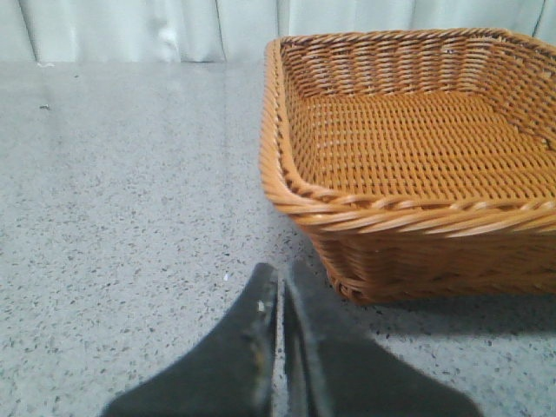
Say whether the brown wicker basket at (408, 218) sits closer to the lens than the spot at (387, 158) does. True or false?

True.

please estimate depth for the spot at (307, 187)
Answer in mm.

159 mm.

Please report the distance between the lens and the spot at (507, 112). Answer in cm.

37.9 cm.

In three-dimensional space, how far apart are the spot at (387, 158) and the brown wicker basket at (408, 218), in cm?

17.7 cm.

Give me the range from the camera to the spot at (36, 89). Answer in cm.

51.2 cm.

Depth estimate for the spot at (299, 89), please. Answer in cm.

42.2 cm.

